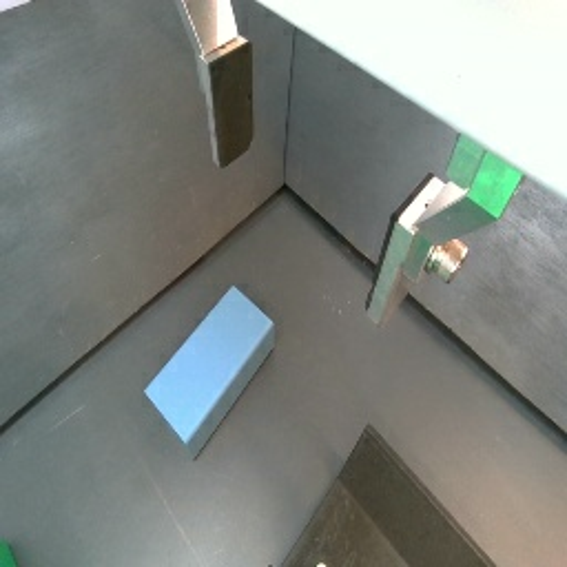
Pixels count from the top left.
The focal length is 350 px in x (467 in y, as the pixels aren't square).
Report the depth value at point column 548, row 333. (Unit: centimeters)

28.1 centimeters

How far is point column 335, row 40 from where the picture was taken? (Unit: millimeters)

76 millimeters

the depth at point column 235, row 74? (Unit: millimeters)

138 millimeters

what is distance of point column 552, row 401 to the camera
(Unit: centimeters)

27.9 centimeters

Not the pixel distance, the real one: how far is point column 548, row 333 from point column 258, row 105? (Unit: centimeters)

32.0 centimeters

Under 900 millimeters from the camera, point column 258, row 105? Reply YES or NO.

YES

